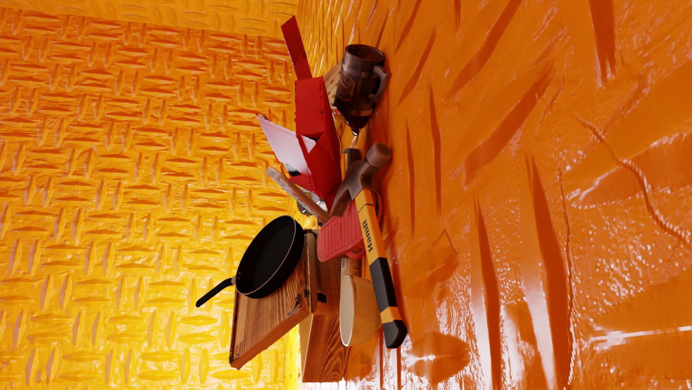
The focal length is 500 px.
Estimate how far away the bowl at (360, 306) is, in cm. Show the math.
Edges: (355, 276), (354, 345)
Physical size across the line of sight: about 11.5 cm
Size in the image = sqrt((355 - 354)^2 + (345 - 276)^2) = 69 px
Distance = focal length * physical size / size in the image = 500 * 11.5 / 69 = 83.3 cm
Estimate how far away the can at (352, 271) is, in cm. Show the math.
Edges: (343, 257), (342, 292)
Physical size across the line of sight: about 7.0 cm
Size in the image = sqrt((343 - 342)^2 + (292 - 257)^2) = 35 px
Distance = focal length * physical size / size in the image = 500 * 7.0 / 35 = 100.0 cm
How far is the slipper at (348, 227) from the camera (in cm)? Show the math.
Edges: (379, 195), (319, 261)
Physical size across the line of sight: about 17.0 cm
Size in the image = sqrt((379 - 319)^2 + (261 - 195)^2) = 89 px
Distance = focal length * physical size / size in the image = 500 * 17.0 / 89 = 95.5 cm
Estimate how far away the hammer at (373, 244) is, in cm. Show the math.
Edges: (370, 146), (388, 348)
Physical size across the line of sight: about 31.9 cm
Size in the image = sqrt((388 - 370)^2 + (348 - 146)^2) = 203 px
Distance = focal length * physical size / size in the image = 500 * 31.9 / 203 = 78.6 cm
